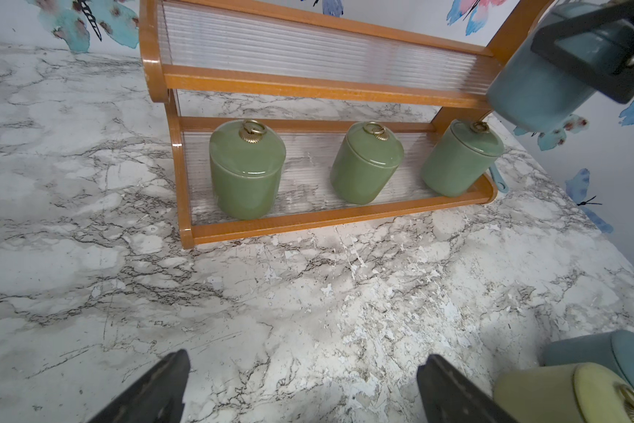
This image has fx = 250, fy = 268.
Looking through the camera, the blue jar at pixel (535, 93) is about 22.5cm away.
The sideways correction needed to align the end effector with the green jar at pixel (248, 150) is 4.9cm to the left.
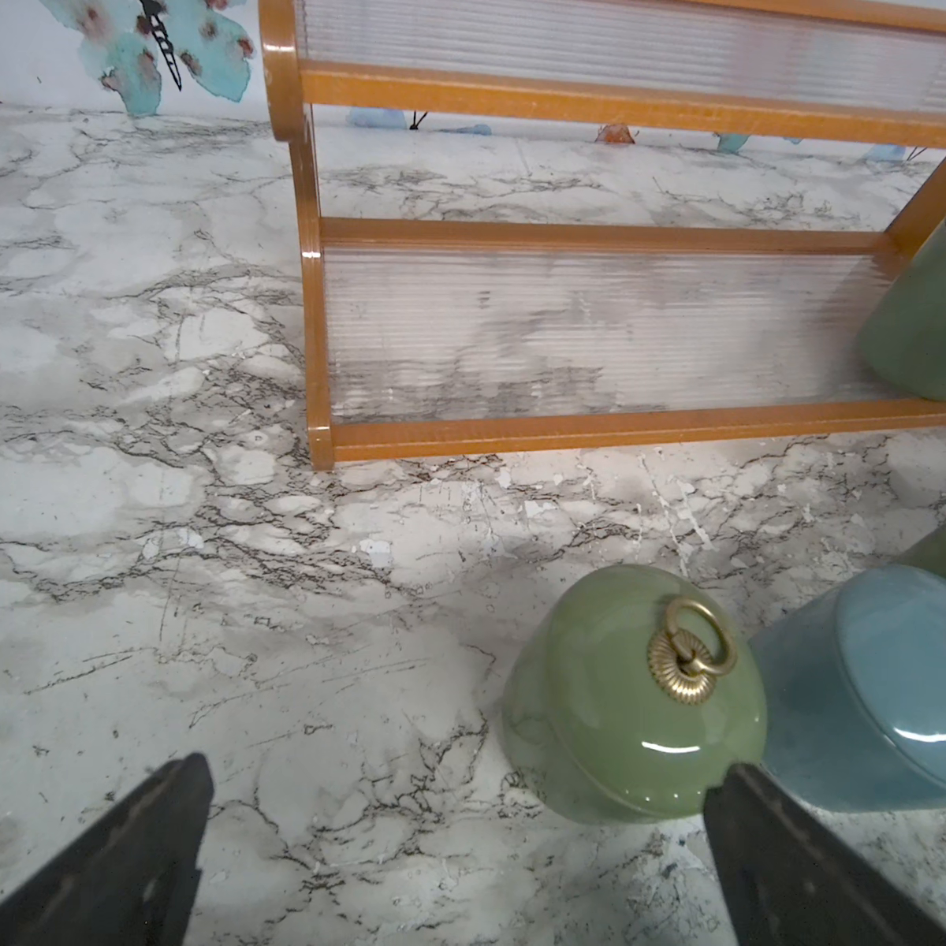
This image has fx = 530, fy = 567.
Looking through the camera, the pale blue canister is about 17.2cm away.
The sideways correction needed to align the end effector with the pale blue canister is 14.8cm to the right.
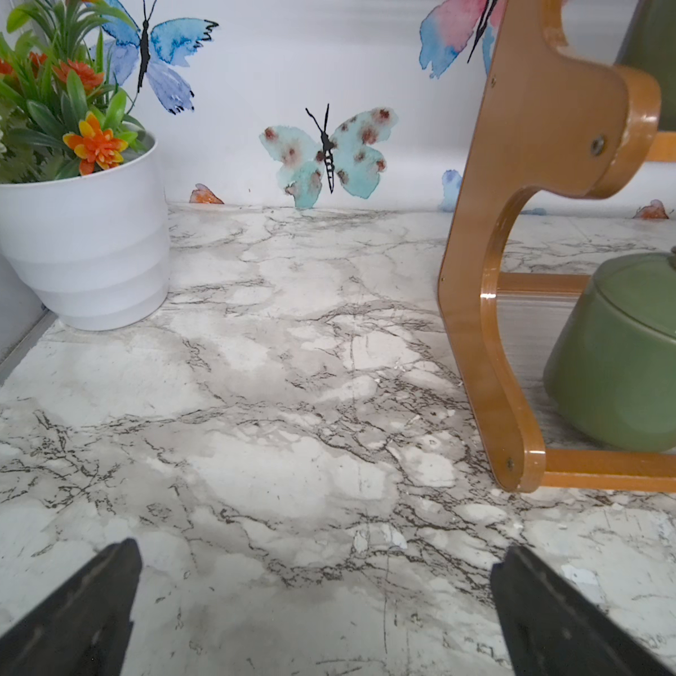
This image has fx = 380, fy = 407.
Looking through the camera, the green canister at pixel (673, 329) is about 16.1cm away.
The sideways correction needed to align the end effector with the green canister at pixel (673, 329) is 15.3cm to the right.
